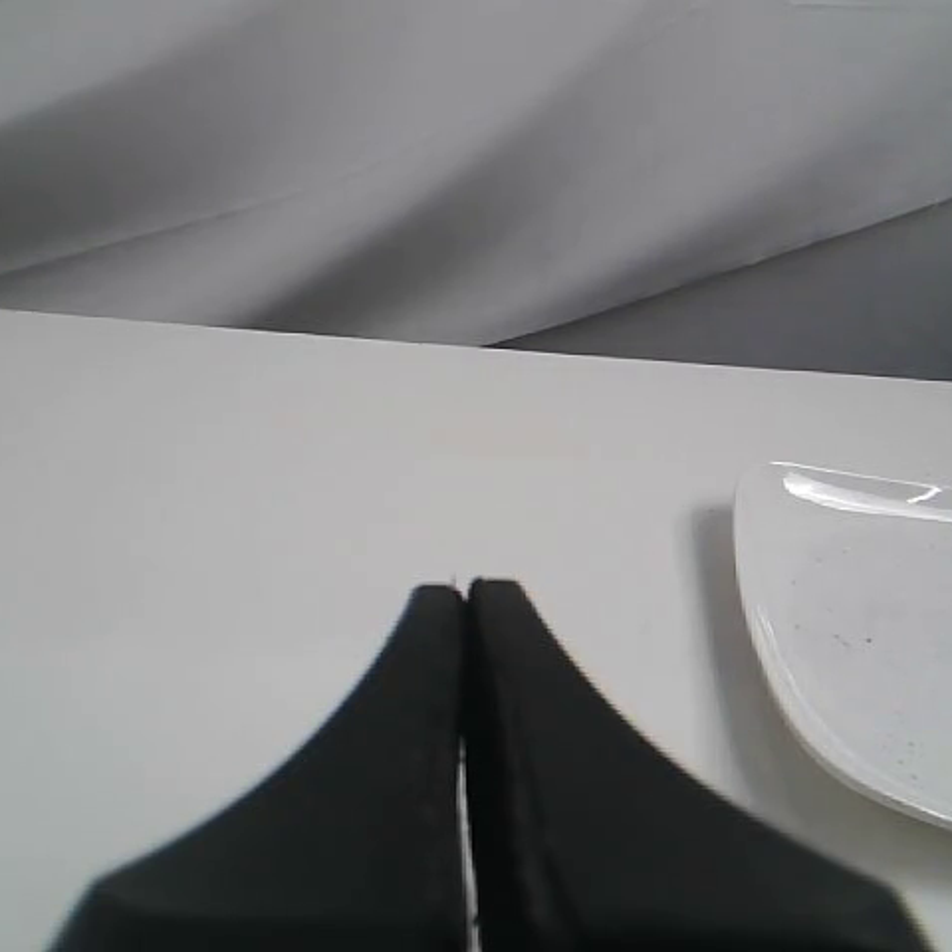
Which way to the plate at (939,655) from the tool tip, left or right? From what I can see, right.
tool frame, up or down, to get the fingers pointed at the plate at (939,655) Go down.
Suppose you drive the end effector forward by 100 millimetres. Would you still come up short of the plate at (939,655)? yes
